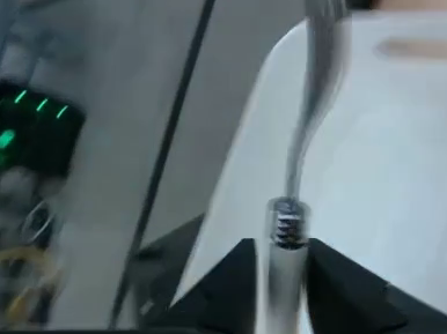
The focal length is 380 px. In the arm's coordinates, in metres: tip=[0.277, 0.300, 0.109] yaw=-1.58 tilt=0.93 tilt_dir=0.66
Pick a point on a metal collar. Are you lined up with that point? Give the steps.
Metal collar: at (287, 222)
Going straight down, the gripper lands at: (404, 281)
Offset right in the picture ≈ 0.013 m (measured in the arm's xy plane; from this camera angle, the point appears left of the landing spot)
Offset up in the picture ≈ 0.005 m
Picture right, in the arm's axes = (cos(yaw), sin(yaw)) = (cos(-1.58), sin(-1.58)) = (-0.009, -1.000)
Picture up, in the arm's axes = (-sin(yaw), cos(yaw)) = (1.000, -0.009)
Move = offset right · picture right + offset up · picture up = 0.013 · (-0.009, -1.000) + 0.005 · (1.000, -0.009) = (0.005, -0.013) m
Goal = tip + move = (0.277, 0.300) + (0.005, -0.013) = (0.282, 0.287) m
Length of the move = √(0.005² + (-0.013)²) = 0.014 m
Lined up (within 0.02 m)? 0.014 < 0.02, so yes
